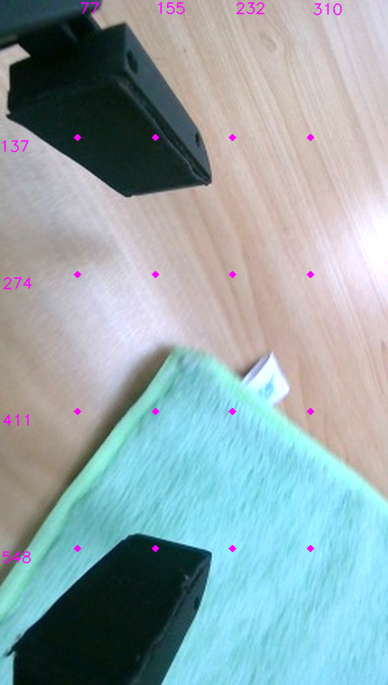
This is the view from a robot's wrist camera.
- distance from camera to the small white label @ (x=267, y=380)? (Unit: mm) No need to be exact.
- approximately 157 mm
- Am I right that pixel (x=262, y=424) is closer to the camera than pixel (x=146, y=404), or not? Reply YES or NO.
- NO
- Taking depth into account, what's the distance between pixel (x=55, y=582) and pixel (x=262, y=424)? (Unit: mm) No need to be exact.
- approximately 98 mm
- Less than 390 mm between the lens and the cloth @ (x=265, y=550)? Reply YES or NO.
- YES
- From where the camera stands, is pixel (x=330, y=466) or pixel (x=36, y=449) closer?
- pixel (x=36, y=449)
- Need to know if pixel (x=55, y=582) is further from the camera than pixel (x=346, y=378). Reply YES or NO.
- NO
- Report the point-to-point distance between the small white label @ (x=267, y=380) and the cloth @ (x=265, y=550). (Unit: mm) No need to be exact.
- approximately 77 mm
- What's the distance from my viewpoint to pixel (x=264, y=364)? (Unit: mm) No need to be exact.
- approximately 156 mm
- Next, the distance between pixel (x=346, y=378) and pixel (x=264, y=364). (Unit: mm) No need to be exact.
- approximately 52 mm
